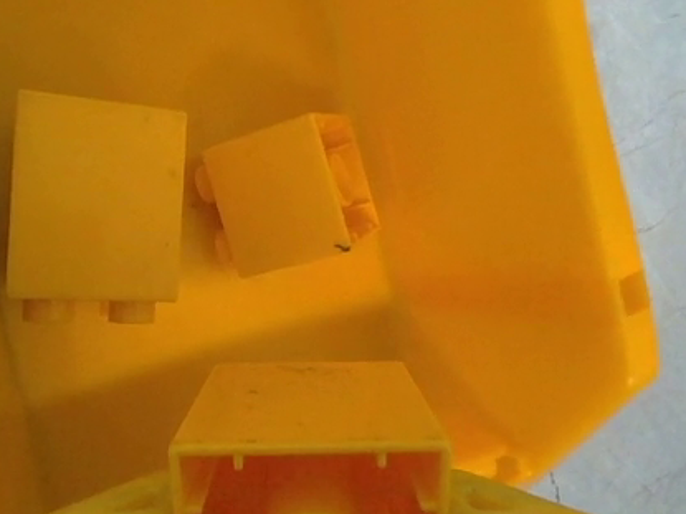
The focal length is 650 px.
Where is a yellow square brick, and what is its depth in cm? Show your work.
Position in the image: (96, 182)
Endpoints: (91, 300), (102, 100)
Span in the image = √((102 − 91)² + (300 − 100)²) = 200 px
True span ≈ 3.8 cm
Distance from the camera = focal length × true span ÷ span in the image = 650 × 3.8 ÷ 200 = 12.3 cm
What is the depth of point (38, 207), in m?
0.119
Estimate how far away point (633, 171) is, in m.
0.220
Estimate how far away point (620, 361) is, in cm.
11.6
